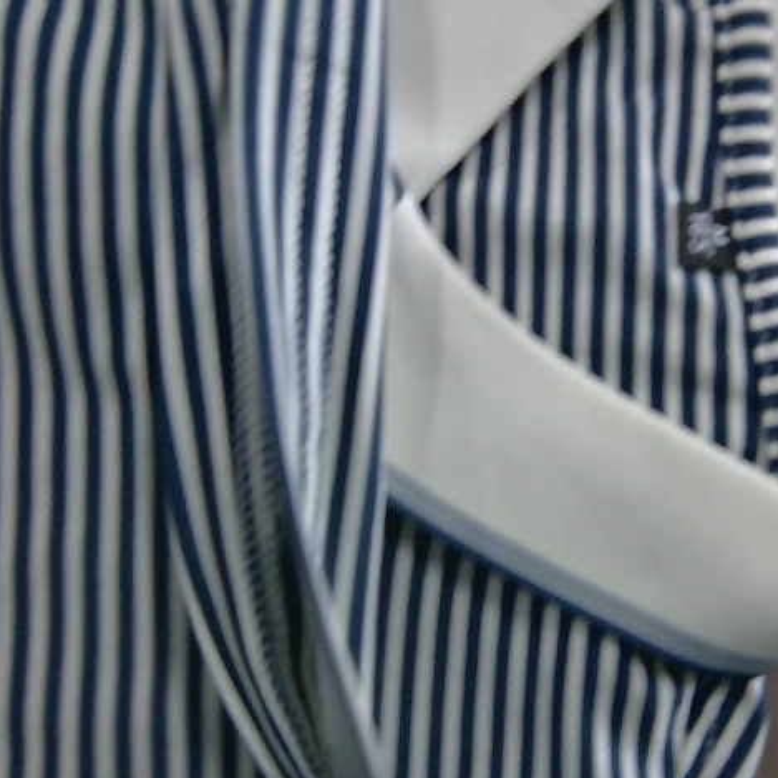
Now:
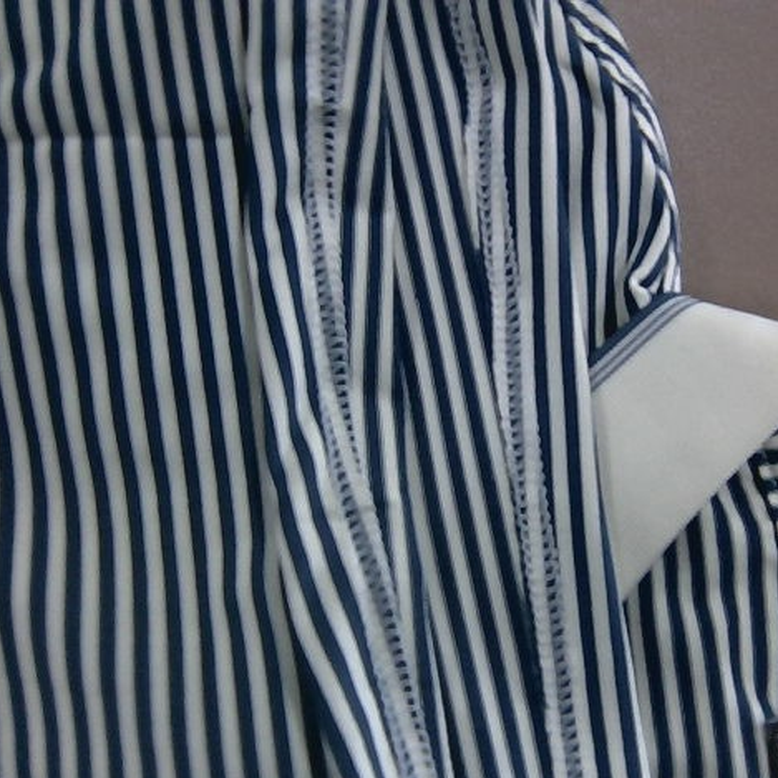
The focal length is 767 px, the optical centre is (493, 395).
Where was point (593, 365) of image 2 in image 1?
out of view
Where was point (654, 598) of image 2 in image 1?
[581, 82]
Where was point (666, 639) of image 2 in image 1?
[587, 116]
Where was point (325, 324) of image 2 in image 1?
out of view
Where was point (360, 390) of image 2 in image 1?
out of view
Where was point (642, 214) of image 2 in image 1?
out of view
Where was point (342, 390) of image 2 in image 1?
out of view
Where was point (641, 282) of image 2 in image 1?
out of view
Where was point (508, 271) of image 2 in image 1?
out of view
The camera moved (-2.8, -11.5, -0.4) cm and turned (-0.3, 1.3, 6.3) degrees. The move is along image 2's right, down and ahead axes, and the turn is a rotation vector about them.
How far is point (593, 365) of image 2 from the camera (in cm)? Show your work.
In image 1: out of view, so can't triangulate
Depth ≈ 16.8 cm
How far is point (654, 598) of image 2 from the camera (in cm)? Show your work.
In image 1: (581, 82)
Lens distortion: small
Corrected for the turn = (581, 82) rotated by (0.3, -1.3, -6.3) degrees = (529, 71)
Disparity in y = 71 - 598 = -527 px
Pixels from centre = 71 - 395 = -324 px
Depth = (focal length * move down - pixels from centre * move ahead) / disparity = (767 * (-11.5) - (-324) * (-0.4)) / (-527) = (-8820.5 - 129.6) / (-527) = -8950.1 / (-527) = 17.0 cm
